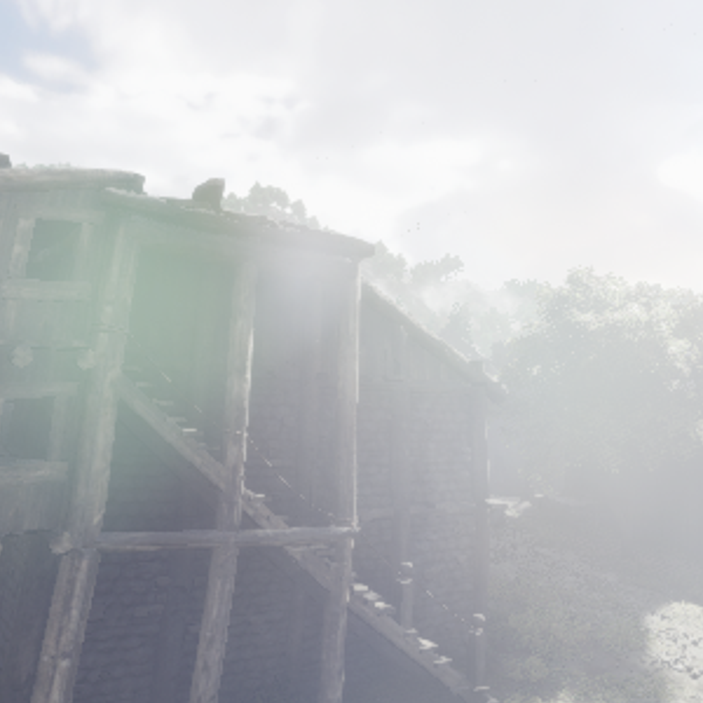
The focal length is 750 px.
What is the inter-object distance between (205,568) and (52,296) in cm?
634

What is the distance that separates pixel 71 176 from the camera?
12690mm

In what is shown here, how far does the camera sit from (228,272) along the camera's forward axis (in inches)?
637

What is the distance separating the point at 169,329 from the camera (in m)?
15.6

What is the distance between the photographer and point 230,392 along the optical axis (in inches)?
548

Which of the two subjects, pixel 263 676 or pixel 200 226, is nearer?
pixel 200 226

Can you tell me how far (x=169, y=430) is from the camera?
1339 cm

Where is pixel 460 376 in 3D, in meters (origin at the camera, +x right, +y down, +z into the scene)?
(2.86, 0.52, 19.30)

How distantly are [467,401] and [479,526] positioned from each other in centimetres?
300

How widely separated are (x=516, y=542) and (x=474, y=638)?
14584 mm

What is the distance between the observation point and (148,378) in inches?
607

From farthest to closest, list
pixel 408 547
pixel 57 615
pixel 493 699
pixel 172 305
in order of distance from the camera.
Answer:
pixel 408 547 → pixel 493 699 → pixel 172 305 → pixel 57 615

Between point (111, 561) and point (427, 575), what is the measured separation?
713 centimetres

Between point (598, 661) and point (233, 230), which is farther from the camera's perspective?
point (598, 661)

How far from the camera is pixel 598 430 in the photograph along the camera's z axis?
29099 millimetres

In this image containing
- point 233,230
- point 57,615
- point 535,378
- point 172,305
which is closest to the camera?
point 57,615

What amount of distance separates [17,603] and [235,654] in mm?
4235

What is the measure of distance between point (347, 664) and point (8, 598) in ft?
22.6

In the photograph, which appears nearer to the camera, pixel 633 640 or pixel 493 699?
pixel 493 699

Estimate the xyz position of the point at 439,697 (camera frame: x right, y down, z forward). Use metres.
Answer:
(2.02, 7.26, 17.38)

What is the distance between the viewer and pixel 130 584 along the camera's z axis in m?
15.2

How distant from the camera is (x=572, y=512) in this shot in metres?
35.9

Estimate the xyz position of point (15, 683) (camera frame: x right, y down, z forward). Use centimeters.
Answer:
(-550, 536, 1422)
